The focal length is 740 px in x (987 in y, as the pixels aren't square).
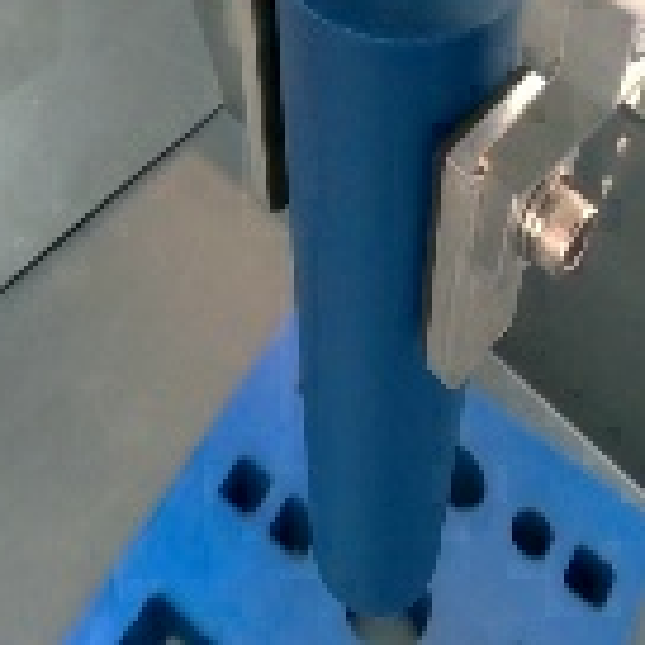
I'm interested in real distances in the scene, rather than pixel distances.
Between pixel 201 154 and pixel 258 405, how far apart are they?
0.22 metres

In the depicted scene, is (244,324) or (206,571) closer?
(206,571)

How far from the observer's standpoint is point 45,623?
411mm

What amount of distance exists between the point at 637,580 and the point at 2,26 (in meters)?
0.49

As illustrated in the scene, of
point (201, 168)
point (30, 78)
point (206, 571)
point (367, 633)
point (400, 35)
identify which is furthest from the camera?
point (201, 168)

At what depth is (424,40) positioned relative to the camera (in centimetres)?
10.6

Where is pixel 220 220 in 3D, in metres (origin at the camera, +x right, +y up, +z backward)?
(-0.075, 0.056, -0.557)

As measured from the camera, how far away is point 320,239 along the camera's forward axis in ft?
0.43

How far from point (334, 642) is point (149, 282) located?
25.6 cm

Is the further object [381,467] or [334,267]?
[381,467]

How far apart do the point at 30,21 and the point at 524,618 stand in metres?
0.45

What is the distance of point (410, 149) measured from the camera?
116 mm

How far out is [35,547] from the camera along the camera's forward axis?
43.3 cm

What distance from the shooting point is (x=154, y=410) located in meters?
0.48

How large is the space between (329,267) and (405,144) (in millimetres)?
26

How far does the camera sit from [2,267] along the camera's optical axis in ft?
1.71

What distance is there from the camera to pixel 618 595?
1.203 feet

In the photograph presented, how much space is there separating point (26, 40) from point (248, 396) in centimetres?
27.1

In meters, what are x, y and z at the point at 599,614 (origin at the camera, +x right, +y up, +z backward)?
(0.140, -0.110, -0.362)

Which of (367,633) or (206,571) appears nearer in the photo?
(206,571)

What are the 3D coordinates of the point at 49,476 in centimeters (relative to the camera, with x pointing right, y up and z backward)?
(-16.8, -7.2, -45.5)

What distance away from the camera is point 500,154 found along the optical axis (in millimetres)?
109

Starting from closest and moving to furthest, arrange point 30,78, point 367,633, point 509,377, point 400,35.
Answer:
point 400,35, point 367,633, point 509,377, point 30,78
